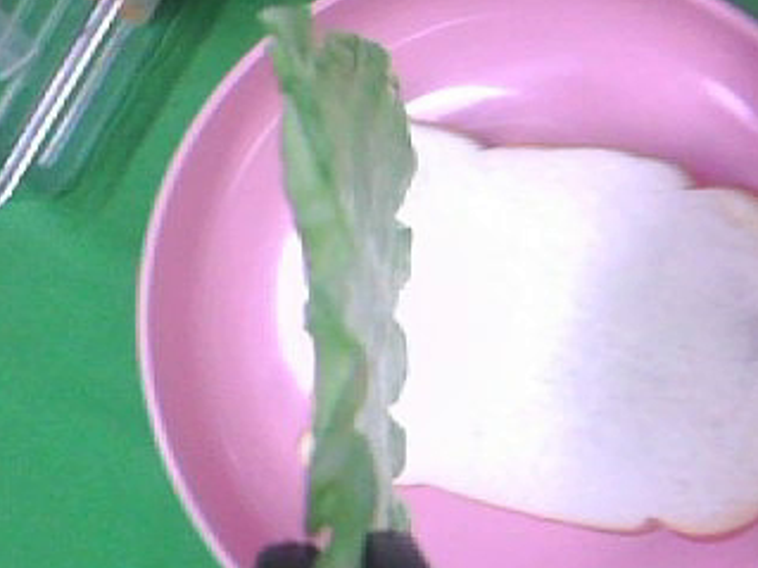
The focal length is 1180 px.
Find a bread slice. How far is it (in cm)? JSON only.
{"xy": [614, 319], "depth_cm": 31.3}
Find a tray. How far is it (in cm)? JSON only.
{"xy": [13, 93], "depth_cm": 38.5}
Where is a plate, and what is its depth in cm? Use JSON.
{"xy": [519, 41], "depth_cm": 33.7}
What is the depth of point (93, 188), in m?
0.380
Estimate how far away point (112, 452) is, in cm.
38.0
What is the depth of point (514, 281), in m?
0.320
